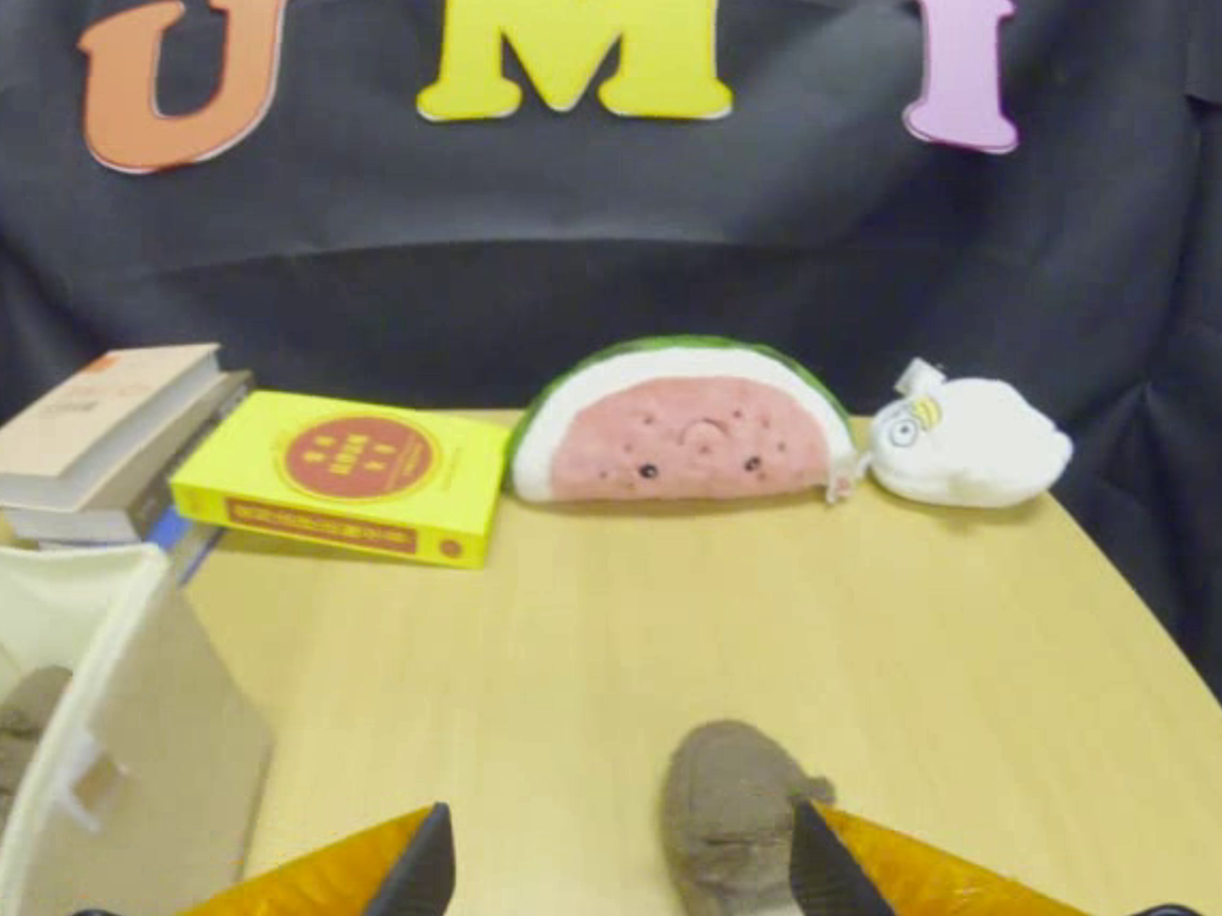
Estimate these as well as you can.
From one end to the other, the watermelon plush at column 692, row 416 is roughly 11.2 inches.
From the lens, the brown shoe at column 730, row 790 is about 11.2 inches away.
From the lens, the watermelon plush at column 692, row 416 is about 22.3 inches away.
